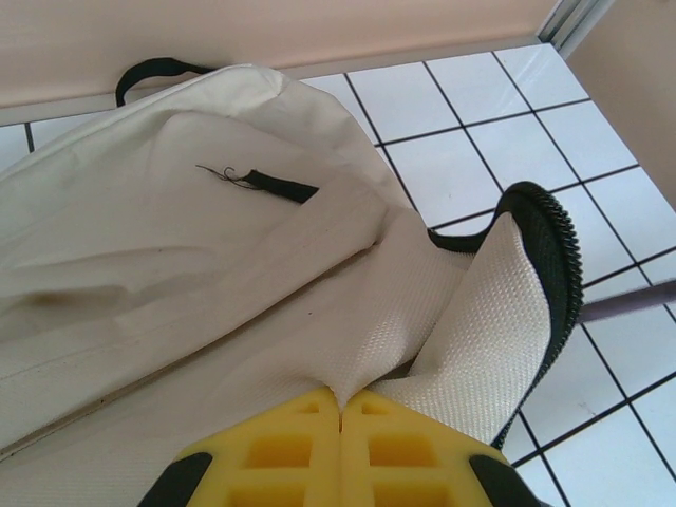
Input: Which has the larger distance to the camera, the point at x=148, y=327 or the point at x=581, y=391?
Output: The point at x=581, y=391
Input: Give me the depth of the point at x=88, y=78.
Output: Around 37.1cm
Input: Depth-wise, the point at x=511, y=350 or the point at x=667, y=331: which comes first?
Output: The point at x=511, y=350
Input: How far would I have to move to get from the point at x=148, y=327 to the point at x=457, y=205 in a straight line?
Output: Around 29.0cm
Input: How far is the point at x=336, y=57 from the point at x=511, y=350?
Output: Around 44.6cm
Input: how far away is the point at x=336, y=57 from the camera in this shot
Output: Around 46.0cm
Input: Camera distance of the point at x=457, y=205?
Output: Around 40.3cm
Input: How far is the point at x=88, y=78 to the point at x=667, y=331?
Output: Around 58.2cm
